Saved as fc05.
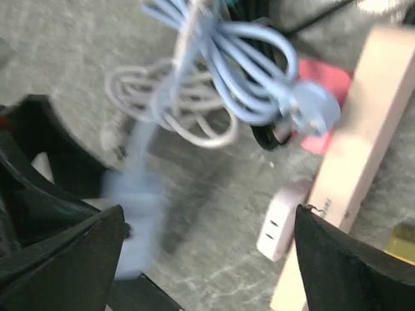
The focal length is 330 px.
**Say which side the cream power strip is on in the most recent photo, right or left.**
Right.

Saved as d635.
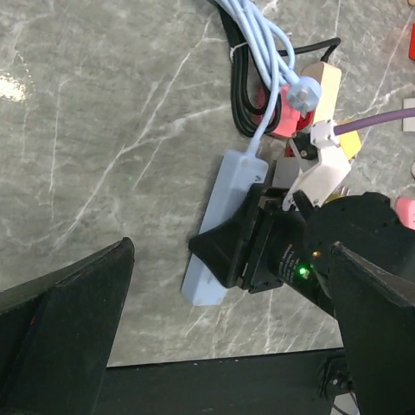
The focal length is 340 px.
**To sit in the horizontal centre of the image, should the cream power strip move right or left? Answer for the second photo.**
Left.

